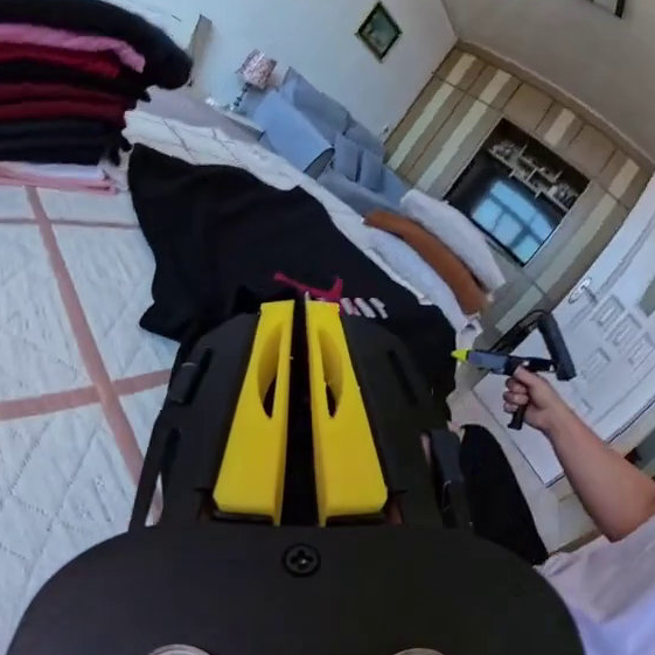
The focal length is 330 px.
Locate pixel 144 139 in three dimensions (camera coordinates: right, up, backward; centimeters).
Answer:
(-38.5, 40.1, -55.3)

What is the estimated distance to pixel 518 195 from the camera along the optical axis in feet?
11.072

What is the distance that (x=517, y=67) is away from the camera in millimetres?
2780

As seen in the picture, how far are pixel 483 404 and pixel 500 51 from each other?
13.051 ft

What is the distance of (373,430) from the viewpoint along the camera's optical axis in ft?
0.260

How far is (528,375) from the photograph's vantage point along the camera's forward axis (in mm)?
481

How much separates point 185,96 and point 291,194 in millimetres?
1235

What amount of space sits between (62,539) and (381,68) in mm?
4028

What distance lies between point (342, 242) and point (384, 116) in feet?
12.269

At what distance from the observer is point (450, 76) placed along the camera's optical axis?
3.269 metres

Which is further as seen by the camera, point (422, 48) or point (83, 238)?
point (422, 48)

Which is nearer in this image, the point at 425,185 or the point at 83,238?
the point at 83,238

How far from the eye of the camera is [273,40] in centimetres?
191.2

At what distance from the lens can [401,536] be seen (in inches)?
2.10

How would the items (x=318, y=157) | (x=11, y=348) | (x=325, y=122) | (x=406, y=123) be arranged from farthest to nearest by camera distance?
1. (x=406, y=123)
2. (x=325, y=122)
3. (x=318, y=157)
4. (x=11, y=348)

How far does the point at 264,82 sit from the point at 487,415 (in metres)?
2.901

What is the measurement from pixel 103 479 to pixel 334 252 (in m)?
0.548

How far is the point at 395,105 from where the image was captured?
3452 millimetres

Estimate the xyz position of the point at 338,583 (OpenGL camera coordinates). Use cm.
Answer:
(0.3, -4.3, -4.6)

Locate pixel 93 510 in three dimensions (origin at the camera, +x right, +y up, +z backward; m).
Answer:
(-0.120, -0.101, -0.130)

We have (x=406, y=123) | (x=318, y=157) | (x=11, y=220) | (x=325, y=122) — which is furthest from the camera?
(x=406, y=123)

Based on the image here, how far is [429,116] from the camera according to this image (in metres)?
3.563

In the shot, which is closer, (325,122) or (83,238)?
(83,238)
